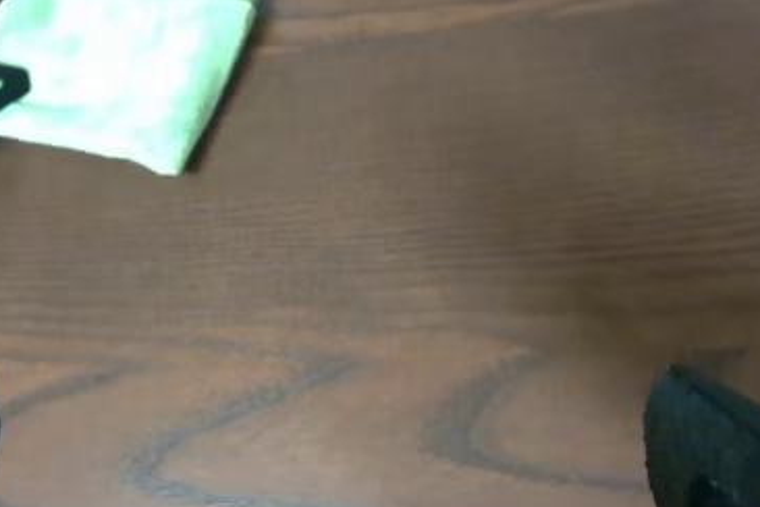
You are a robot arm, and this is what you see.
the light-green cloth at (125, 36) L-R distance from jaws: Left by 11.5 centimetres.
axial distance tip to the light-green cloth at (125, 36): 33.2 centimetres.
